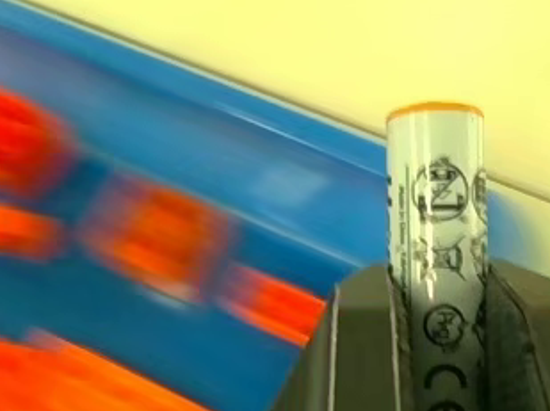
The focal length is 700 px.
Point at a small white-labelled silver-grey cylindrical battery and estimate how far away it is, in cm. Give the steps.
Pixel: (438, 189)
Opposite edges: (396, 282), (485, 279)
Size in pixels = sqrt((485 - 396)^2 + (282 - 279)^2) = 89 px
Actual size: about 1.1 cm
Depth = focal length * actual size / size in pixels = 700 * 1.1 / 89 = 8.7 cm
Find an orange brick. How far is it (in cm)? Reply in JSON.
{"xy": [89, 408], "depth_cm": 20.9}
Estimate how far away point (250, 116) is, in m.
0.240
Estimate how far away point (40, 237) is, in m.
0.232
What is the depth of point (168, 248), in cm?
23.1
